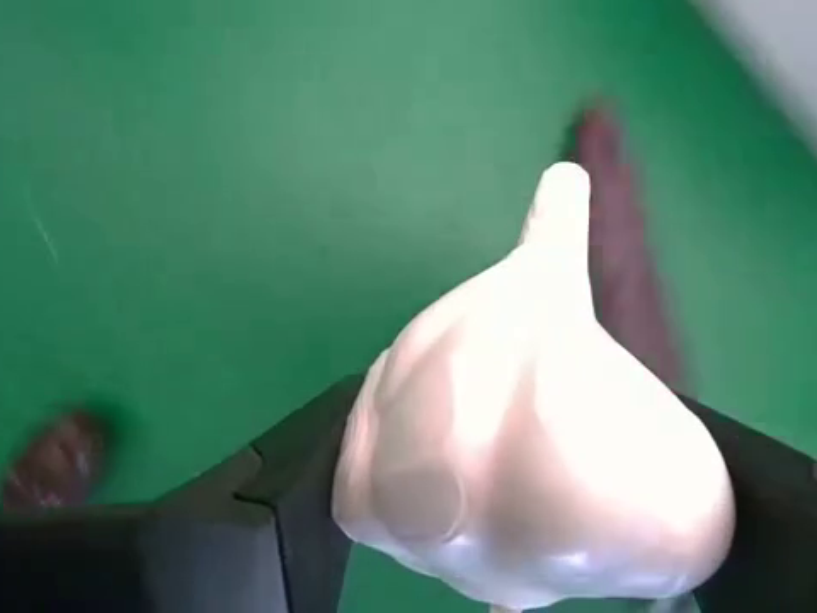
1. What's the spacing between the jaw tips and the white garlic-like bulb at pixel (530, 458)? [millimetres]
38 mm
